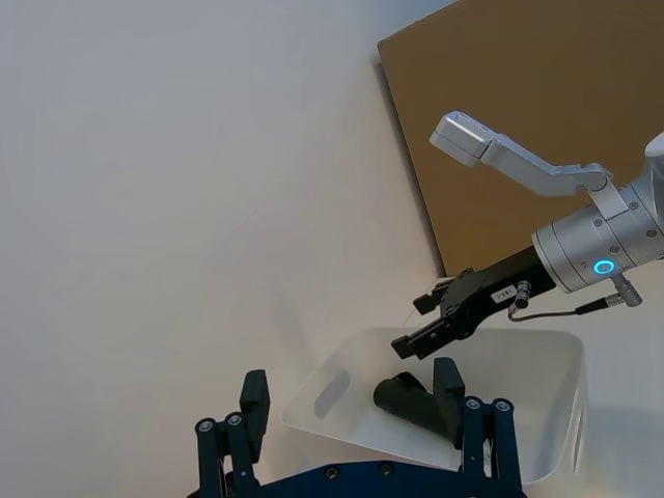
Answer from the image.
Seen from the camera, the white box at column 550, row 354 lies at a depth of 45.9 cm.
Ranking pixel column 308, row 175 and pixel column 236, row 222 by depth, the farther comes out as pixel column 308, row 175.
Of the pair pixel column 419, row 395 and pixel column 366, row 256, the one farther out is pixel column 366, row 256.
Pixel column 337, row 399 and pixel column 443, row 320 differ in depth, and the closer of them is pixel column 443, row 320.
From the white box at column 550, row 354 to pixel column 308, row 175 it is 40.4 cm.
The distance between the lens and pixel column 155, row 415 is 40.8 cm.
